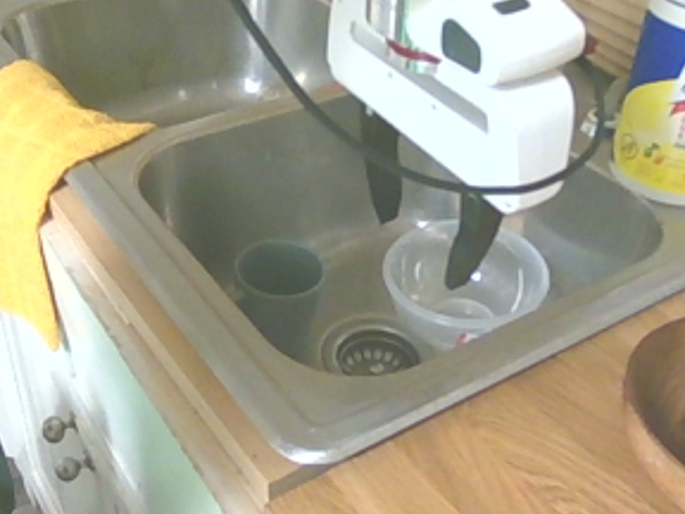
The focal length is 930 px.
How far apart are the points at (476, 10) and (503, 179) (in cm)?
9.3
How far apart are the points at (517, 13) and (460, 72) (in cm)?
4.2
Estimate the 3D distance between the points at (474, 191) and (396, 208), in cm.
12.6
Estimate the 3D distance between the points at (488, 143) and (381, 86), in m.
0.105
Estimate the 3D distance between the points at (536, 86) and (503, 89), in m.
0.020
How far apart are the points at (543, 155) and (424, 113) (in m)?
0.087
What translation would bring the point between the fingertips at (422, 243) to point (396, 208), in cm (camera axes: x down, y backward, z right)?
-2.6, -2.6, -1.5
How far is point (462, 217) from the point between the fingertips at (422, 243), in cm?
7.8
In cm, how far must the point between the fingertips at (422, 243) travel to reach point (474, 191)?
10.2
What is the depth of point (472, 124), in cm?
52.3
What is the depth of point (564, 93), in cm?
49.4
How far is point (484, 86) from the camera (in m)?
0.489
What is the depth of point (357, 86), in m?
0.622
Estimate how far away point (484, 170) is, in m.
0.527
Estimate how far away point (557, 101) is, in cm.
49.3
